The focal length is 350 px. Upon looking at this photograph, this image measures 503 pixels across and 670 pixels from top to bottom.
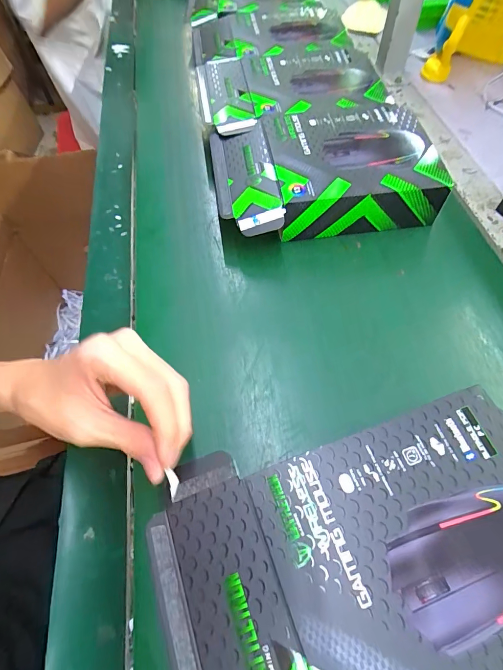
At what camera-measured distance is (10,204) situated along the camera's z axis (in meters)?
0.878

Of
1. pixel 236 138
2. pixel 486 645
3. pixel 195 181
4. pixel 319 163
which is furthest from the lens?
pixel 195 181

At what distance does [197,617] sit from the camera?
0.194 m

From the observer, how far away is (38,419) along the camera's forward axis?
0.707 feet

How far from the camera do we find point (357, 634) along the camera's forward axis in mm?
185

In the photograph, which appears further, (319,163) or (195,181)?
(195,181)

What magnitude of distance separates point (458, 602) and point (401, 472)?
6.8cm

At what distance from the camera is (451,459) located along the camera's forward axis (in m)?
0.225

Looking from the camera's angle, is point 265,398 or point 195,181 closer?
point 265,398

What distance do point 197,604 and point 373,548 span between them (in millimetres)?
105

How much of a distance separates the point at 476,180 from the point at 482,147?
0.262 feet

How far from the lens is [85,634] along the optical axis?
23.1 centimetres

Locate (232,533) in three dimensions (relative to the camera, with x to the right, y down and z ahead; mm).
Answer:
(-12, 120, 213)

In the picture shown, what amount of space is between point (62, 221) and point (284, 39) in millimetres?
708

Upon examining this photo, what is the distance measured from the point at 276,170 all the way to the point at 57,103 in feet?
6.969

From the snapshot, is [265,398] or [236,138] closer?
[265,398]

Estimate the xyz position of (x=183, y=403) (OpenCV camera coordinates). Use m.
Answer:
(-0.042, 0.042, 0.214)

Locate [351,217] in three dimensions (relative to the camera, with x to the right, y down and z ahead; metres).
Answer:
(0.109, -0.128, 0.381)

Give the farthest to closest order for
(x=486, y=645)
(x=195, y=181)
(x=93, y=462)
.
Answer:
(x=195, y=181)
(x=93, y=462)
(x=486, y=645)

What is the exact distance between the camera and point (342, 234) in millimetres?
401

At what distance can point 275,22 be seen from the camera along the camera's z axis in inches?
21.93

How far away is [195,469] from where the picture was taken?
0.771 feet
